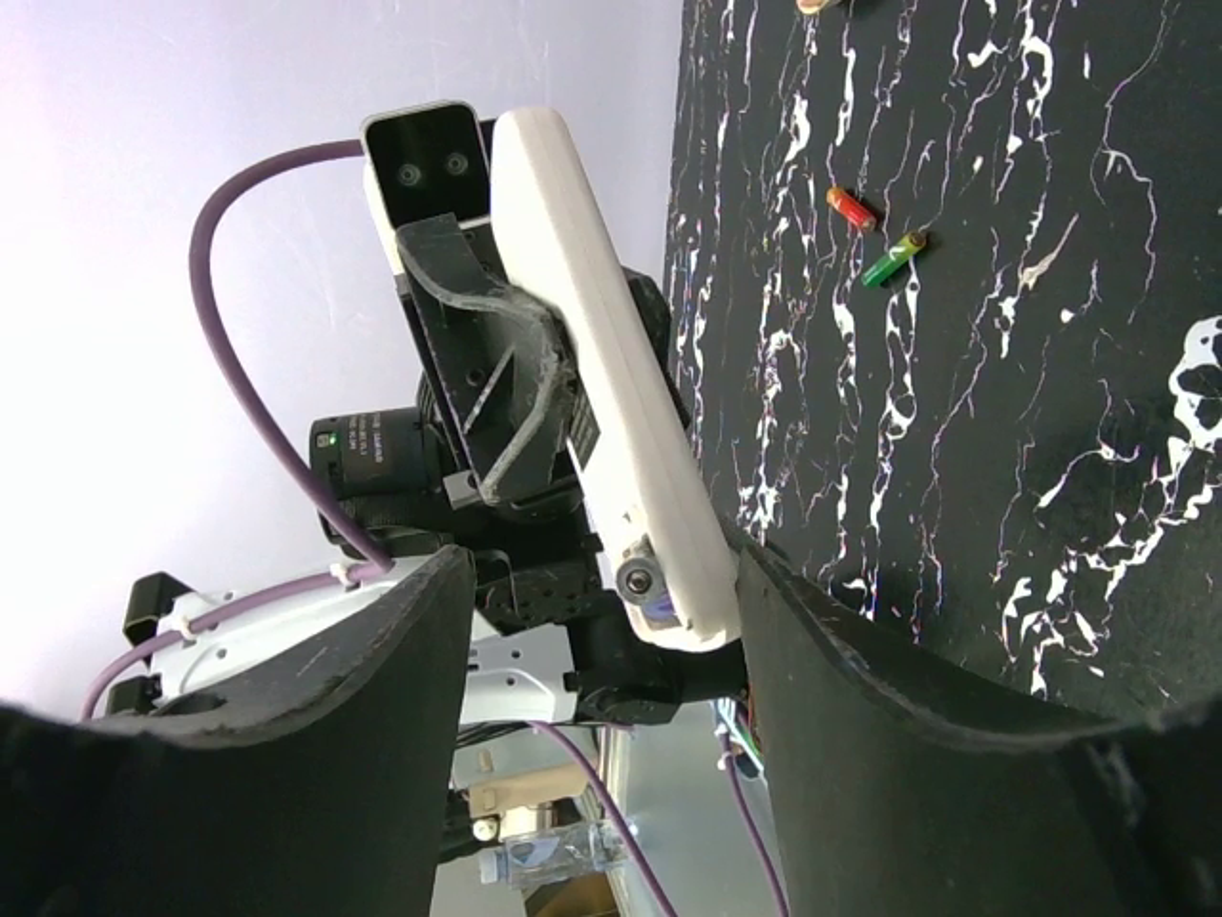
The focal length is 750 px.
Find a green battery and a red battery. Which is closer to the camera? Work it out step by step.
Green battery: pixel (898, 256), depth ≈ 38.7 cm
Red battery: pixel (842, 201), depth ≈ 43.0 cm
Compare the depths: 38.7 < 43.0
Closer to the camera: green battery
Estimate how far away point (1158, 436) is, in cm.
26.5
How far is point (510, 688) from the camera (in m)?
0.48
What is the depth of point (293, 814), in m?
0.06
